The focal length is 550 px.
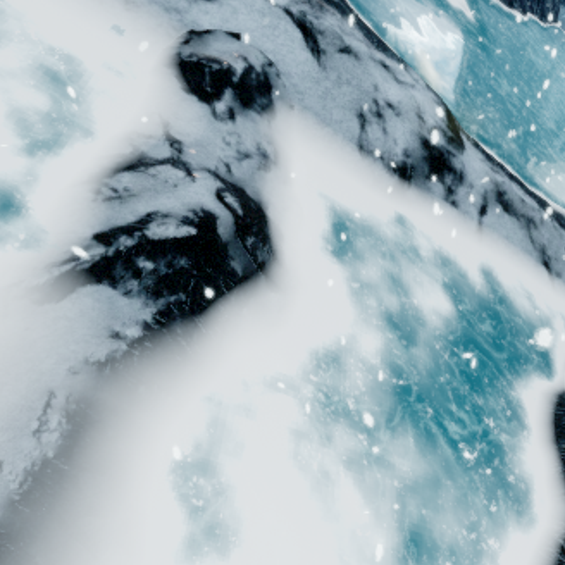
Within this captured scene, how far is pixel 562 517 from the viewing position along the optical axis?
4.86m

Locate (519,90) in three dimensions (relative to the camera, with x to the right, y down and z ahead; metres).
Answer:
(5.92, -4.81, 12.63)

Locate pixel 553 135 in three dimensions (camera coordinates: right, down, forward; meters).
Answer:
(6.76, -3.67, 12.54)

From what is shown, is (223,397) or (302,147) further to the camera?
(302,147)

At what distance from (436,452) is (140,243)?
3037 millimetres

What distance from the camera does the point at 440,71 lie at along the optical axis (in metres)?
9.56

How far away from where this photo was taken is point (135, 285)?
336 cm

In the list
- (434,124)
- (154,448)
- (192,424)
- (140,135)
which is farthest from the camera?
(434,124)

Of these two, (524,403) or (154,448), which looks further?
(524,403)

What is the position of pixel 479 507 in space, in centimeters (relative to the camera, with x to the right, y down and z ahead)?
(171, 192, 472)

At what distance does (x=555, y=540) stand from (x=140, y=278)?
4060mm

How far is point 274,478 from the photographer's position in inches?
146

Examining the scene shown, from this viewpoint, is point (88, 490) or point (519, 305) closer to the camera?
point (88, 490)

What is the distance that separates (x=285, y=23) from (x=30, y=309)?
398 centimetres

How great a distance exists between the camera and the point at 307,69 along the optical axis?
18.4 ft

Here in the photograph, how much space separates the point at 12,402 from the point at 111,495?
2.12 ft

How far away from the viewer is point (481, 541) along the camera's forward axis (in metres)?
4.52

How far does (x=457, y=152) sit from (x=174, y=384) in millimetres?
4976

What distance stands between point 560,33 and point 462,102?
1690cm

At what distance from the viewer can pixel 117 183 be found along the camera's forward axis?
3678mm

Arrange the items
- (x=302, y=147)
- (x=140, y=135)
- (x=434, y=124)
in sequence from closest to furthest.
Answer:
(x=140, y=135) < (x=302, y=147) < (x=434, y=124)

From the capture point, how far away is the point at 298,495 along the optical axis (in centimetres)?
374

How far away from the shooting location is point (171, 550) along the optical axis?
10.4ft
